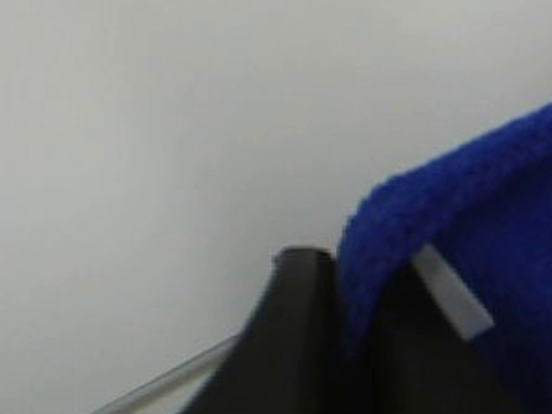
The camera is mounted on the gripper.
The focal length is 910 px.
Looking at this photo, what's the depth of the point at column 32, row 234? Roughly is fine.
approx. 23 cm
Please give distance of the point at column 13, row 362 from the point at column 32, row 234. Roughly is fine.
approx. 3 cm
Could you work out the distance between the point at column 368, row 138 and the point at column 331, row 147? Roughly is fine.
approx. 1 cm
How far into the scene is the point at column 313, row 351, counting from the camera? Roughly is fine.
approx. 9 cm
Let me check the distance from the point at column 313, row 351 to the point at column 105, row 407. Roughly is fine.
approx. 12 cm
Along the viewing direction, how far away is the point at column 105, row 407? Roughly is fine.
approx. 20 cm
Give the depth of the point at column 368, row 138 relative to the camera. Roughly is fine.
approx. 22 cm
